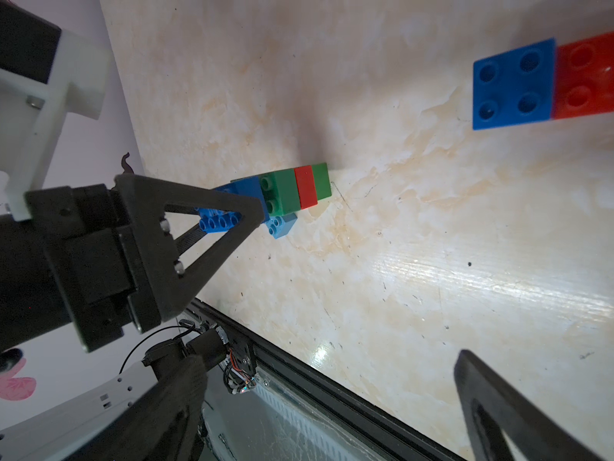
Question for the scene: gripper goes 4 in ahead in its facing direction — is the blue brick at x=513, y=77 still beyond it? no
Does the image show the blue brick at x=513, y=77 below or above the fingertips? above
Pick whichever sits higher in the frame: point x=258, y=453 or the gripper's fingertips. the gripper's fingertips
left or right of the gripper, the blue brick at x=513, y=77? right
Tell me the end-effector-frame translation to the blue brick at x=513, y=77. 3.4 in to the right; 3.6 in up; 3.0 in forward
